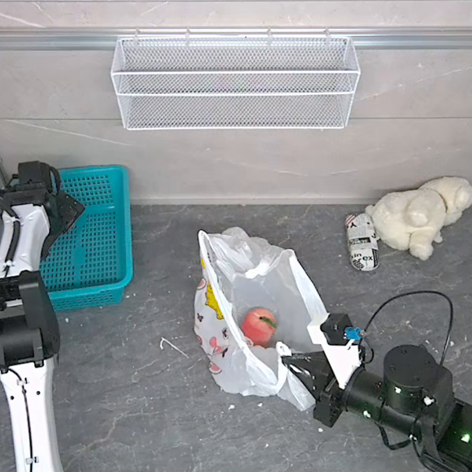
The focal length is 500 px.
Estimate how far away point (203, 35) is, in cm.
91.3
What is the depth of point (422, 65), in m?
0.992
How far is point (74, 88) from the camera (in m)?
1.033
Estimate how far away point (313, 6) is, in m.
0.903
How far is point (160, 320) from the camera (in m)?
1.029
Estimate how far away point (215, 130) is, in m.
1.094
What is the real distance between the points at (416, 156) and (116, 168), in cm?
69.3
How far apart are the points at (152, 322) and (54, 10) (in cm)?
61.3
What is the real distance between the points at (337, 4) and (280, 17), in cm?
10.2
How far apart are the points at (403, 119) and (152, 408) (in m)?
0.785
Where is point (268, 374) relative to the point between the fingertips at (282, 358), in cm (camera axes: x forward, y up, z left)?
2.8, -3.0, 1.6
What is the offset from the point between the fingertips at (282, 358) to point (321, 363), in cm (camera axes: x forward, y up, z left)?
-8.5, 1.2, -4.0
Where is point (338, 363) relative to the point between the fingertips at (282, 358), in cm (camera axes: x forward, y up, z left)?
-9.0, 1.3, -6.0
